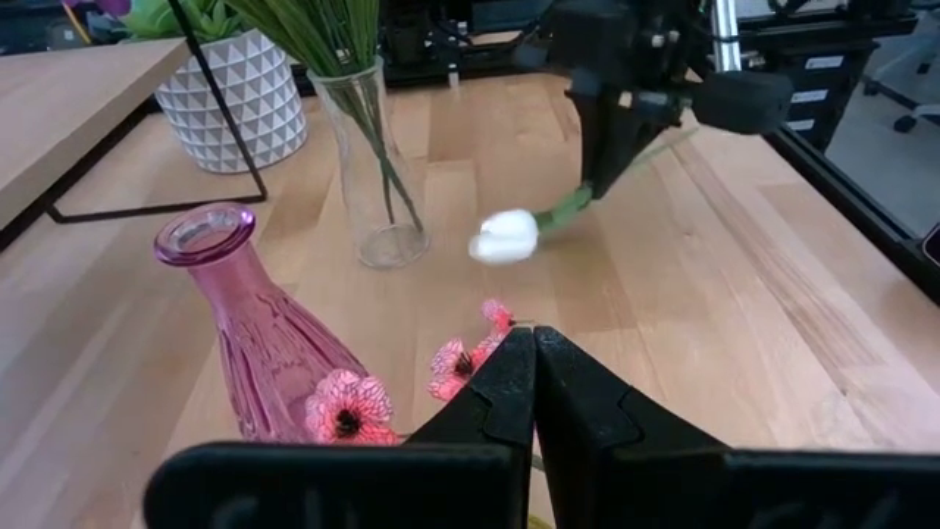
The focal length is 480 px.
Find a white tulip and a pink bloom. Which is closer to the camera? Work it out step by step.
White tulip: pixel (504, 244), depth ≈ 34.7 cm
Pink bloom: pixel (347, 403), depth ≈ 17.5 cm
Depths: 17.5 < 34.7
Closer to the camera: pink bloom
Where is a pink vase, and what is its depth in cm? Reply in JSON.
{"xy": [282, 350], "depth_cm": 20.4}
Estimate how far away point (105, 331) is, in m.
0.346
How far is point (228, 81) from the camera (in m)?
0.436
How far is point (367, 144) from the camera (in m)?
0.310
